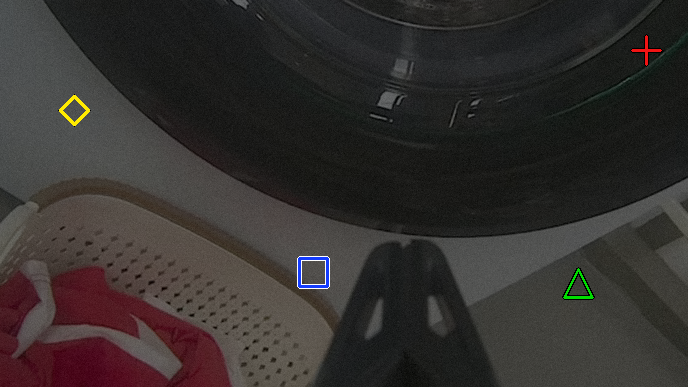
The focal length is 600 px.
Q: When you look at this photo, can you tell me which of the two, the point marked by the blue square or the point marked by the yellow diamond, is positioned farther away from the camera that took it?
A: The point marked by the blue square.
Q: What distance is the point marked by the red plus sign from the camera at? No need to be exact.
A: 334 millimeters.
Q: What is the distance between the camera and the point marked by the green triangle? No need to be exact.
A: 1380 millimeters.
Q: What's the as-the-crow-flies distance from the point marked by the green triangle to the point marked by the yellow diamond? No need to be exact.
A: 1219 millimeters.
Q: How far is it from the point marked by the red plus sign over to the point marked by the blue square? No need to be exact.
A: 334 millimeters.
